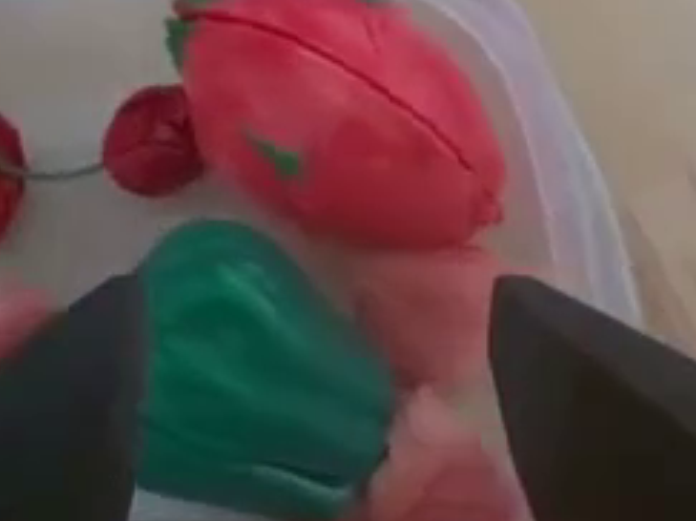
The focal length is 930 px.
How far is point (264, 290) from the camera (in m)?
0.152
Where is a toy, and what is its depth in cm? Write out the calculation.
Location: (345, 130)
Opposite edges: (193, 115), (485, 115)
Apparent span = 485 - 193 = 292 px
Actual span ≈ 5.4 cm
Distance = focal length · actual span / apparent span = 930 · 5.4 / 292 = 17.2 cm
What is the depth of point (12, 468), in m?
0.062
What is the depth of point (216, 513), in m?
0.180
